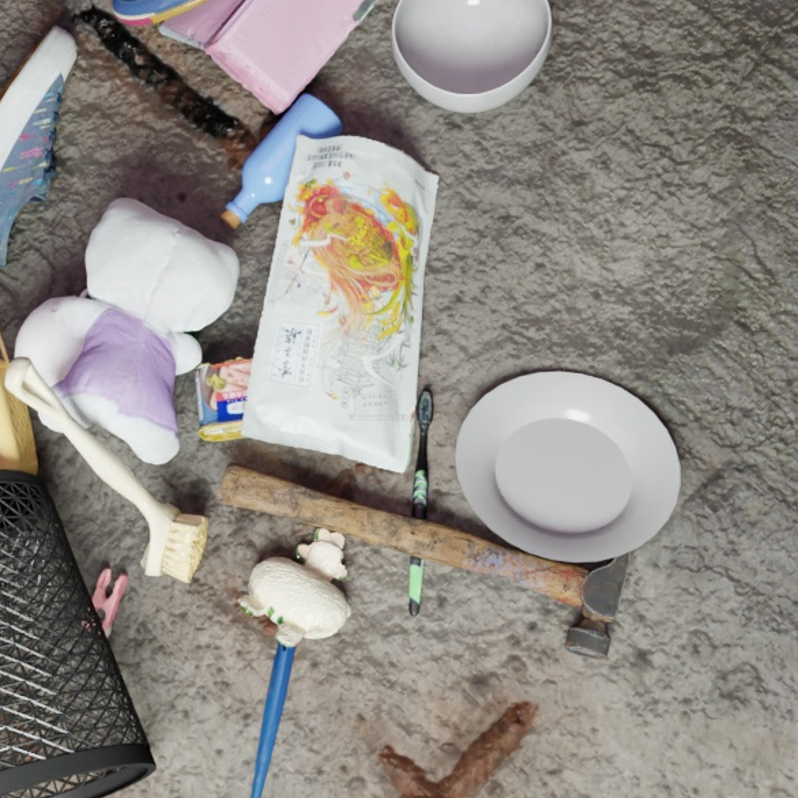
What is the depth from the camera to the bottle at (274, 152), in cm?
109.4
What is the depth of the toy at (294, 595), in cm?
101.2
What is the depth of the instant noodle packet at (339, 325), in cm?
103.6
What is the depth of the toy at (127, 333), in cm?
100.8
